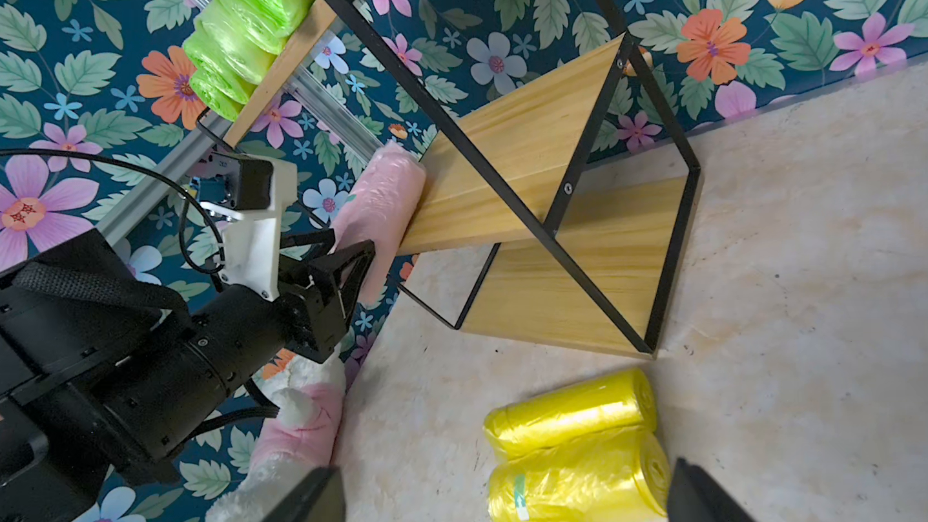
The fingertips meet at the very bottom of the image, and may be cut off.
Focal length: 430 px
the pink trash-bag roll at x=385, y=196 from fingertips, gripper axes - 4.3 inches to the left, 2.5 inches down, 13.2 inches forward
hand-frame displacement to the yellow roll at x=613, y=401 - 3.5 inches to the right, 6.2 inches down, 7.1 inches forward
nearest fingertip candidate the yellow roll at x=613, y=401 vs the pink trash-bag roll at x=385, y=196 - the yellow roll
